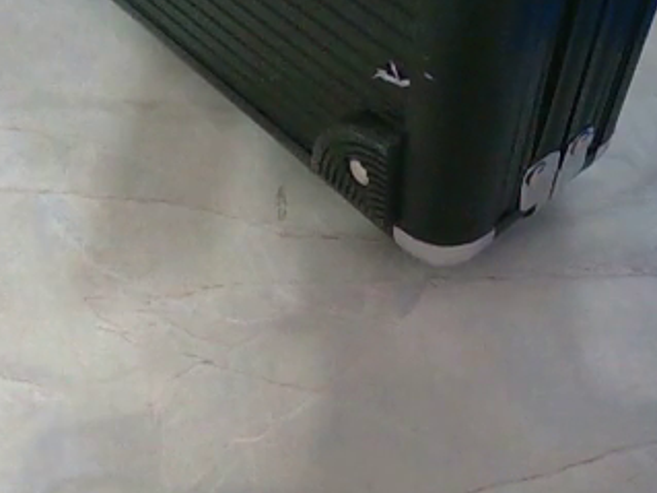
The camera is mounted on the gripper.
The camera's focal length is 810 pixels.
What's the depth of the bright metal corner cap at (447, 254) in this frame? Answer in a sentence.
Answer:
From the look of it, the bright metal corner cap at (447, 254) is 168 mm from the camera.
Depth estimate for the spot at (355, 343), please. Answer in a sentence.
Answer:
The range from the camera to the spot at (355, 343) is 176 mm.
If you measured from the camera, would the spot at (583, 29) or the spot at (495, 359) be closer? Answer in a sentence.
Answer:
Looking at the spot at (583, 29) and the spot at (495, 359), what sits nearer the lens is the spot at (583, 29).
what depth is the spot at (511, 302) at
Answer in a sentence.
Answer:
Seen from the camera, the spot at (511, 302) lies at a depth of 182 mm.
